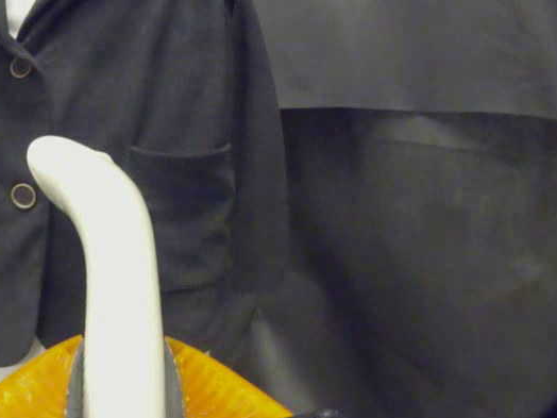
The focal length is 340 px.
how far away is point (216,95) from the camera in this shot 288 millimeters
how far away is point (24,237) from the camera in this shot 220 millimeters
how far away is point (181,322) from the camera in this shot 297 millimeters
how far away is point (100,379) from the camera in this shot 89 millimeters
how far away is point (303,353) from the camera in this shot 725 millimeters
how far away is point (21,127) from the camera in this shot 205 millimeters
